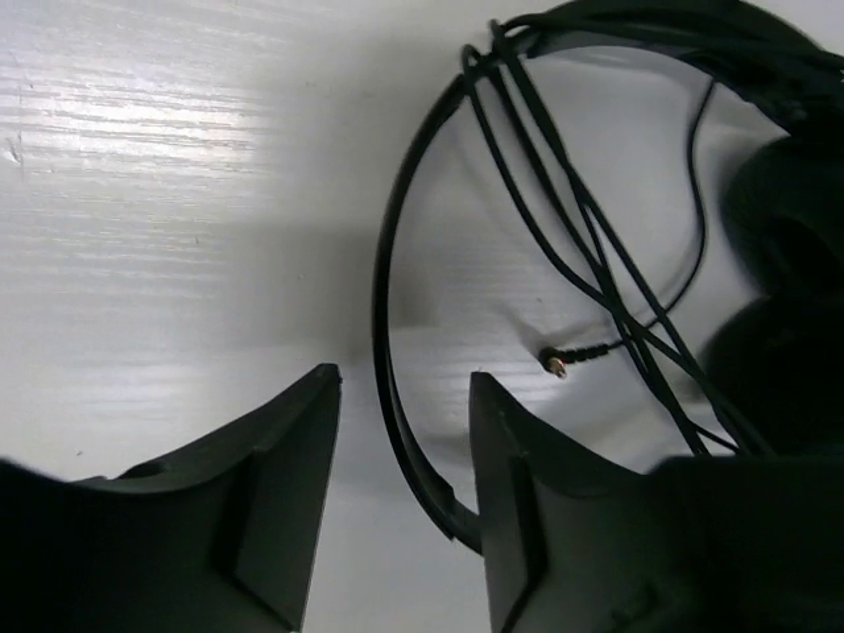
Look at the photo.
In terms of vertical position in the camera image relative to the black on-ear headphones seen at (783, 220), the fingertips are further down.
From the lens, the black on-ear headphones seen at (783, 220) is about 14 cm away.
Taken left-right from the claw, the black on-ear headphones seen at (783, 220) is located 11 cm to the right.
